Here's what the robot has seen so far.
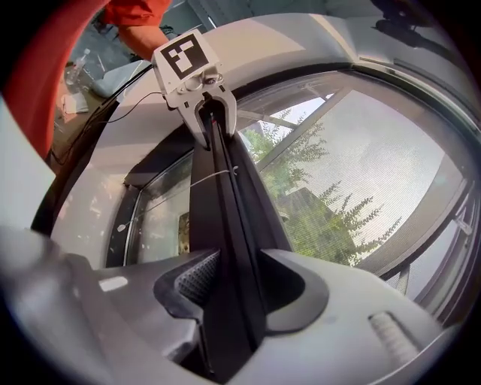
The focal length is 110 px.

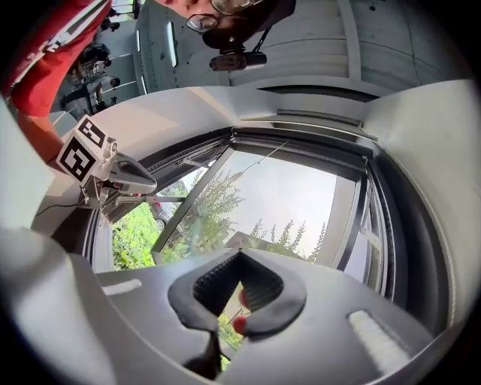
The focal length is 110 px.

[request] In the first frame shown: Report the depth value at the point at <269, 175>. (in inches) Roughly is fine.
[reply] 23
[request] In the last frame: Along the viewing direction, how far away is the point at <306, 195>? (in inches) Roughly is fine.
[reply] 15
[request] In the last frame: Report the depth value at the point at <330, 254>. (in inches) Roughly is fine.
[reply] 10
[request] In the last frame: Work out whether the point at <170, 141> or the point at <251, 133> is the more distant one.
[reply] point at <251, 133>
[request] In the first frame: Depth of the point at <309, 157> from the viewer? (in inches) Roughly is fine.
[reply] 17
